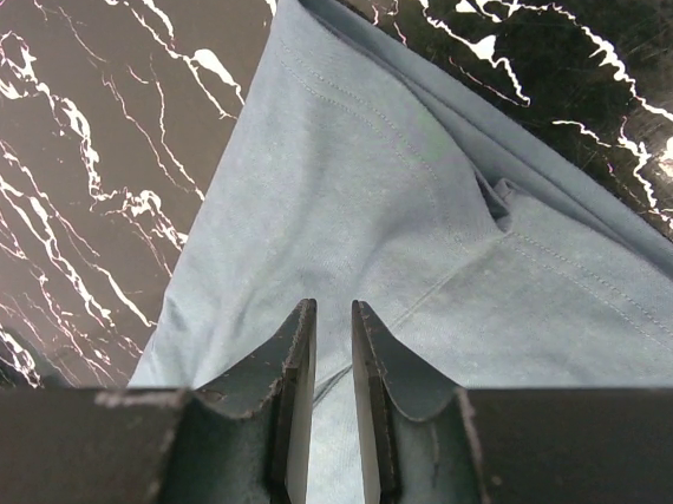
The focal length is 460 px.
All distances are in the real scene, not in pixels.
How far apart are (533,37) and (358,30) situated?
0.210 ft

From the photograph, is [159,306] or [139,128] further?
[159,306]

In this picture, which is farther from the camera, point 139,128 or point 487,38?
point 139,128

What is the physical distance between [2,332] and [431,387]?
1.849ft

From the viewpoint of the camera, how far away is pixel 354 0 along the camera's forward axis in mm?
176

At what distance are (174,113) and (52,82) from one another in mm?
107

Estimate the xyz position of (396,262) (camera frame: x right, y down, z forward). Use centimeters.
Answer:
(2.6, 0.5, 20.3)

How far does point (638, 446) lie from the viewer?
3.2 cm

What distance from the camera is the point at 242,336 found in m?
0.277

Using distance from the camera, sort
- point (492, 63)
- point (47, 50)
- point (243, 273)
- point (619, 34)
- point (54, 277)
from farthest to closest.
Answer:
point (54, 277), point (47, 50), point (243, 273), point (492, 63), point (619, 34)

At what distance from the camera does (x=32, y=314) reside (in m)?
0.437

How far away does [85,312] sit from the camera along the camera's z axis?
0.381 meters

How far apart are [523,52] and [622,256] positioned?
7.8 centimetres

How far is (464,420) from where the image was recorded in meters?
0.033

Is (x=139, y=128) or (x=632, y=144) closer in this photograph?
(x=632, y=144)

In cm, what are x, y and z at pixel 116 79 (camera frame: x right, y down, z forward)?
(-12.4, -9.7, 25.9)

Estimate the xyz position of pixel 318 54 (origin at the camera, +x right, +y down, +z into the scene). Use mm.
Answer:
(-7, -77, 180)

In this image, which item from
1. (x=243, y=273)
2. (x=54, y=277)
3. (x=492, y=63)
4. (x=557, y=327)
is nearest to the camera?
(x=492, y=63)

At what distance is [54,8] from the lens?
0.861 ft

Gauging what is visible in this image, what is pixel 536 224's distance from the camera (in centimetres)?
16.9

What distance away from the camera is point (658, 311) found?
0.523ft

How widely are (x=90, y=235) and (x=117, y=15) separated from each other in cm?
15.9

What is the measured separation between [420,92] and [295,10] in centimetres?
5.8
